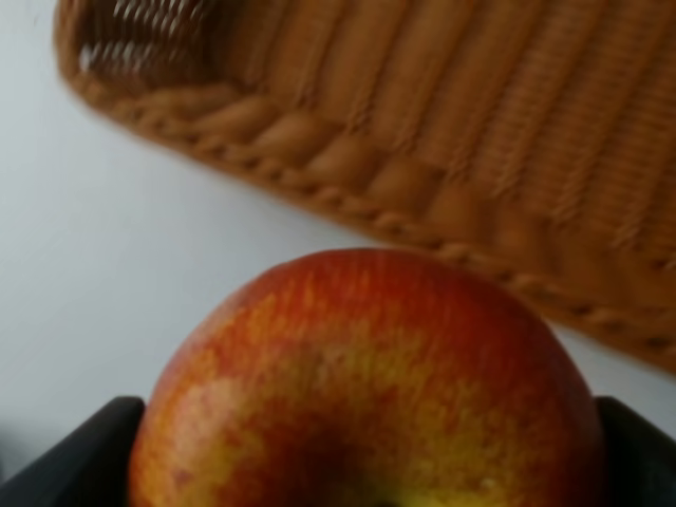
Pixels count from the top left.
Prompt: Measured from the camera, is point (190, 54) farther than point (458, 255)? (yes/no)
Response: Yes

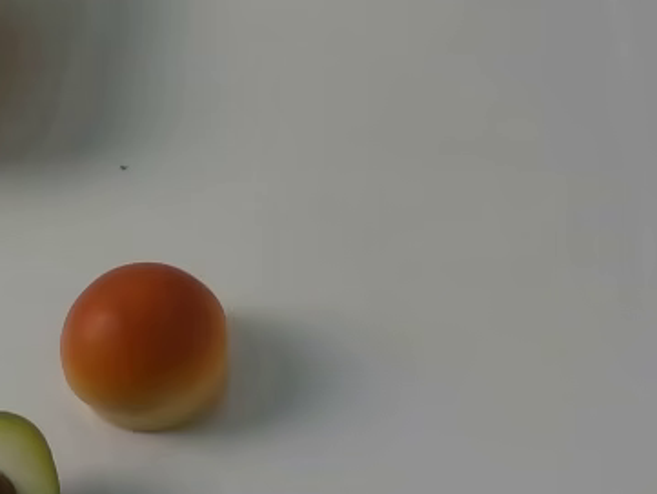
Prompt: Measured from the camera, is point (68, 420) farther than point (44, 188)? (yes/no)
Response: No

